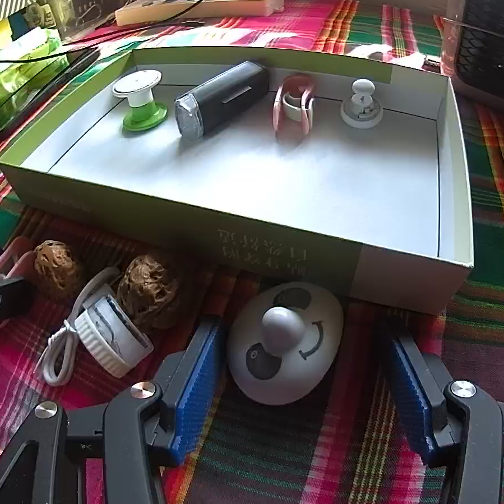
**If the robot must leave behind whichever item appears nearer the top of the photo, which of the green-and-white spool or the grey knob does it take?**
the grey knob

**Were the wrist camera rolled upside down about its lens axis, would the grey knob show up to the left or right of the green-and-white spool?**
left

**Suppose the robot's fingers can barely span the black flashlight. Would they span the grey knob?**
yes

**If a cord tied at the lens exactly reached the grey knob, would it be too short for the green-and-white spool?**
yes

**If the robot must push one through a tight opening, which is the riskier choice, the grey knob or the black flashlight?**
the black flashlight

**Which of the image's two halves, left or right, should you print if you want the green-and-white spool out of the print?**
right

